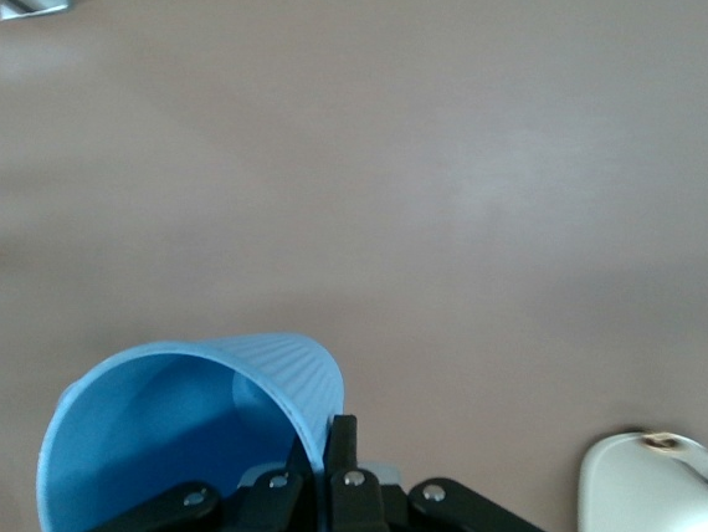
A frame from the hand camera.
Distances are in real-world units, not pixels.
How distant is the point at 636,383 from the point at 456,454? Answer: Approximately 21.9 centimeters.
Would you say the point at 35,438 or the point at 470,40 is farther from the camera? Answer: It would be the point at 35,438.
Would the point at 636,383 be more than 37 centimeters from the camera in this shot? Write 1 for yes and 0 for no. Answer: 1
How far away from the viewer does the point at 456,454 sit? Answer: It's roughly 56.1 centimeters from the lens.
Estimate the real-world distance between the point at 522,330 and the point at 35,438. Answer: About 61.6 centimeters.
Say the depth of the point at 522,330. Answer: 54.3 centimeters.
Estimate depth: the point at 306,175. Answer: Maybe 55.3 centimeters.
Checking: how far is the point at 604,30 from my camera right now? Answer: Close to 51.2 centimeters.
